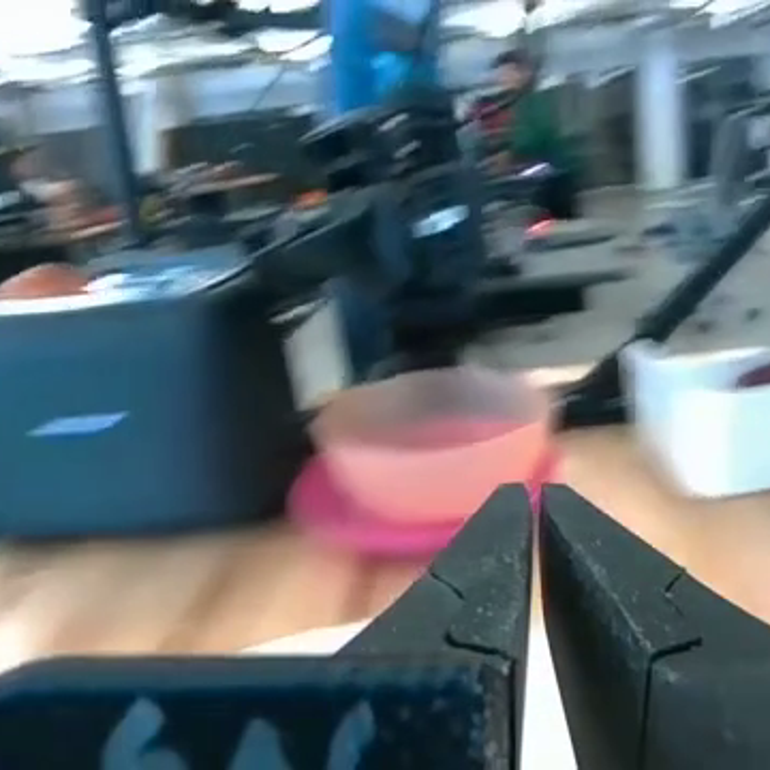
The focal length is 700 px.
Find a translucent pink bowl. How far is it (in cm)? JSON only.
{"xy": [460, 418], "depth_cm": 54.4}
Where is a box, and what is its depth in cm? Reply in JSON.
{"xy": [736, 439], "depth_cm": 47.8}
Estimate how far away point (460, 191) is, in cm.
41.7
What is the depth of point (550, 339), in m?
0.940
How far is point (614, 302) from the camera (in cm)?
101.1
